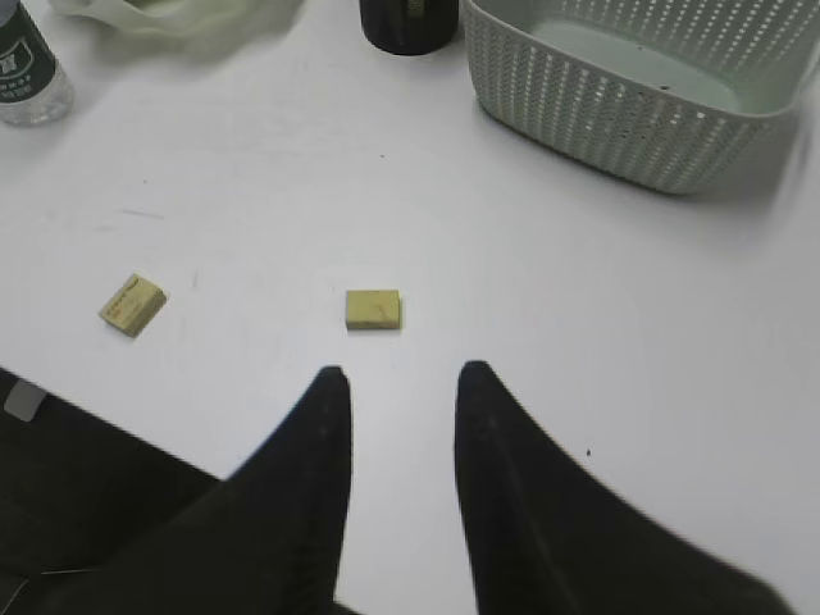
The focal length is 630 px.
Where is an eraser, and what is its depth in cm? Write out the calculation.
Position in the image: (373, 309)
Edge pixels: (346, 310), (402, 310)
Apparent size = 402 - 346 = 56 px
Physical size ≈ 3.2 cm
Distance from the camera = focal length · physical size / apparent size = 630 · 3.2 / 56 = 36.0 cm
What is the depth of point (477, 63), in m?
0.394
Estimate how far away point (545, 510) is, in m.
0.073
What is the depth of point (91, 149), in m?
0.426
